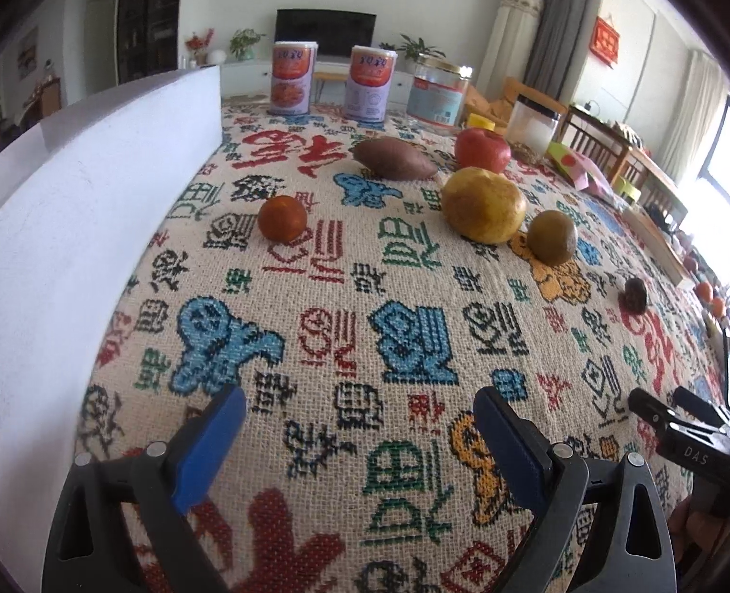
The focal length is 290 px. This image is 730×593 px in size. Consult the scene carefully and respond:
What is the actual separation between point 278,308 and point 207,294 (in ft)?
0.140

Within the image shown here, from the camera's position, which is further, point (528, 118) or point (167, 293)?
point (528, 118)

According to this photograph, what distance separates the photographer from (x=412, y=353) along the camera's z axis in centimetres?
14.6

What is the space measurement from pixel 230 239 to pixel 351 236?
8.2cm

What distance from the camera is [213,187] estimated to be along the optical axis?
0.707 feet

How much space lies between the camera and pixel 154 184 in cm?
15.9

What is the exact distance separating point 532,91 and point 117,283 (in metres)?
2.623

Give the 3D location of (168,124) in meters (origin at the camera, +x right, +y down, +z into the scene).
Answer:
(-0.143, -0.128, 0.154)

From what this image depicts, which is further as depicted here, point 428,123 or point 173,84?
point 428,123

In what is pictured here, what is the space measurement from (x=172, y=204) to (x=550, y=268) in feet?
1.050

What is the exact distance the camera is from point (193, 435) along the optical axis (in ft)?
0.228

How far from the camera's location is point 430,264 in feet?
0.631

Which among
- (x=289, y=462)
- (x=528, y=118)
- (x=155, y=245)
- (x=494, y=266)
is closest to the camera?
(x=289, y=462)

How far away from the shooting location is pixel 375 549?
0.271ft

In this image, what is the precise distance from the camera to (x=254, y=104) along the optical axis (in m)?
0.404

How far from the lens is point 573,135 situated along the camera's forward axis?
5.183 ft

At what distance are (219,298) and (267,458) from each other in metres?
0.088

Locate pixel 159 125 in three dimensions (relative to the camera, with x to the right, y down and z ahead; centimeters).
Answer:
(-14.2, -12.2, 14.3)

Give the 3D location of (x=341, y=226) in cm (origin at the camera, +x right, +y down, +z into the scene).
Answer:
(-1.7, -4.9, 20.2)

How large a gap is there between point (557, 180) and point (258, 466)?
1.835ft

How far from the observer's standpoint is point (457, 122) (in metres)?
0.399

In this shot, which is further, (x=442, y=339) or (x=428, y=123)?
(x=428, y=123)

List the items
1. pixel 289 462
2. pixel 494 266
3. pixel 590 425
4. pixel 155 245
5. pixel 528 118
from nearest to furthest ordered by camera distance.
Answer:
pixel 289 462
pixel 590 425
pixel 155 245
pixel 494 266
pixel 528 118
